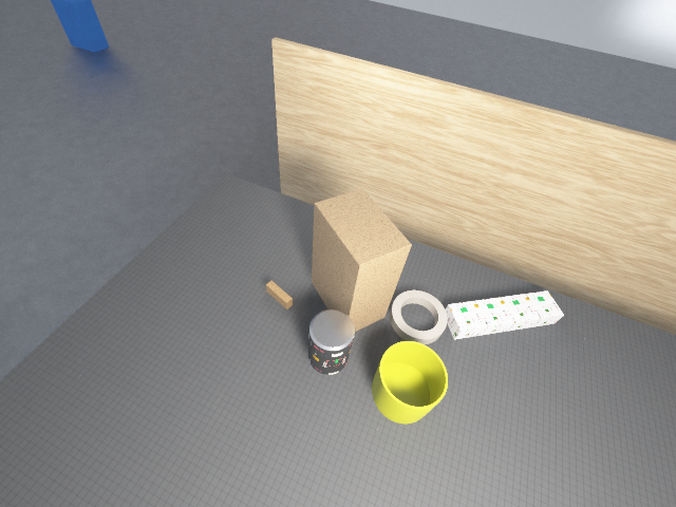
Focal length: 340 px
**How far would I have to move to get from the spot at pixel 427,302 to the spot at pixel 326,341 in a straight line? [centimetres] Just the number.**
26.8

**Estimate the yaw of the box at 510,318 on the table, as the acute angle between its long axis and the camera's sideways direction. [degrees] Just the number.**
11

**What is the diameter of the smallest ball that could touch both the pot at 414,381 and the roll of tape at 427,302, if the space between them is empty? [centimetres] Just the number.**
4.5

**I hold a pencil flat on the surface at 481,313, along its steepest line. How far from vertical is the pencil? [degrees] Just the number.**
90

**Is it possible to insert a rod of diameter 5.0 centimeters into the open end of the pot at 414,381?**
yes

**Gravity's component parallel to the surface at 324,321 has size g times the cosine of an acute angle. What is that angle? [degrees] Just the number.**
90

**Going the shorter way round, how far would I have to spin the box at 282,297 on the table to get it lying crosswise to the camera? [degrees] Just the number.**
42

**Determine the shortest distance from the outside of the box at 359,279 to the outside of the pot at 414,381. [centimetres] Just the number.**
8.2

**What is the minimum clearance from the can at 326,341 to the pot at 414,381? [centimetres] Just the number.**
5.3

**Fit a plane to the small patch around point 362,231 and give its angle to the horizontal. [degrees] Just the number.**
0

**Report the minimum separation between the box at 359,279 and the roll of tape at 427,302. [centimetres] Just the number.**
1.1

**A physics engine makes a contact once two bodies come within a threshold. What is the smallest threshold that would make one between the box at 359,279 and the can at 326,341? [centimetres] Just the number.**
1.2

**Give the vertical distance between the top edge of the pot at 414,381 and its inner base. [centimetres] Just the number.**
8.2

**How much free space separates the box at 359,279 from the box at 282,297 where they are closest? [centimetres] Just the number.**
6.0

